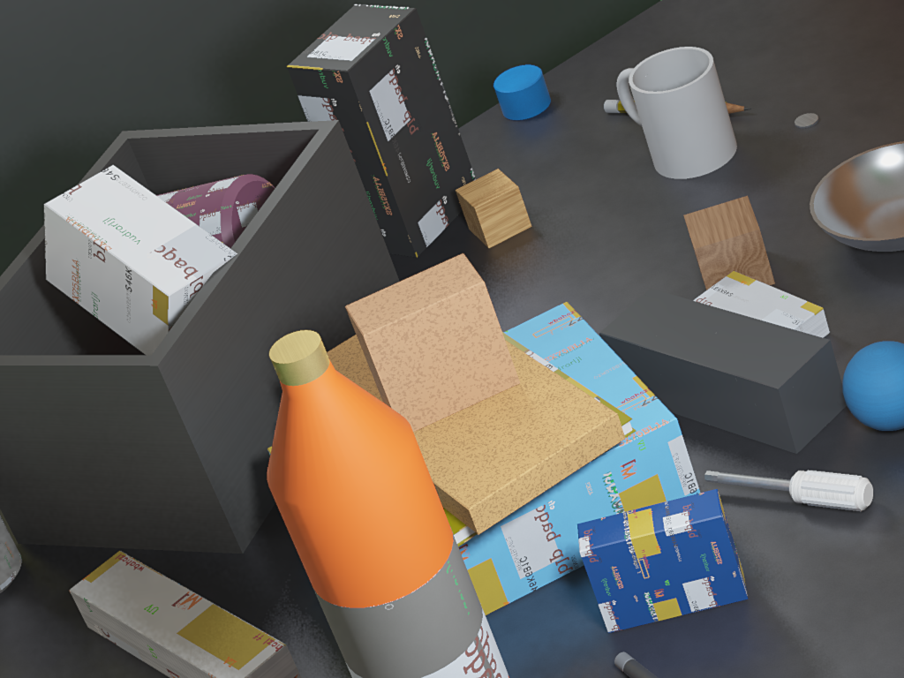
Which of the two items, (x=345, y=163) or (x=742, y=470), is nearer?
(x=742, y=470)

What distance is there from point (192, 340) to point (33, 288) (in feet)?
0.670

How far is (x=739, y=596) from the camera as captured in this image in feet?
5.234

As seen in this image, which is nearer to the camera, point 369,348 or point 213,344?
point 369,348

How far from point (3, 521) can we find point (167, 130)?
344mm

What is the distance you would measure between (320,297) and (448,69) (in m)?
0.705

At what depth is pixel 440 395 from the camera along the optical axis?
1657 millimetres

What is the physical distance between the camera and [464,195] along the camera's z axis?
2031 mm

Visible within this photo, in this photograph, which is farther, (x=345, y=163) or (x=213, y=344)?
(x=345, y=163)

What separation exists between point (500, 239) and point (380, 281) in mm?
119

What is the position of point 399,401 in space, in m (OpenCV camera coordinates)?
(-0.034, 0.041, 1.649)

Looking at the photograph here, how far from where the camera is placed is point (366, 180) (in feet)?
6.653

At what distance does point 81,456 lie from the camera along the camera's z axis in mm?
1799

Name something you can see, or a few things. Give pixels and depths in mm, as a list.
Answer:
- box (662,561): 1578 mm
- cylinder (522,92): 2170 mm

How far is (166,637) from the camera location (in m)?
1.684

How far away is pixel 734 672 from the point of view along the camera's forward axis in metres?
1.547

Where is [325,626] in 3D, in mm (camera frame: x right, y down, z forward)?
(-85, 193, 1703)

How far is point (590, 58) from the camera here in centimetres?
224.0
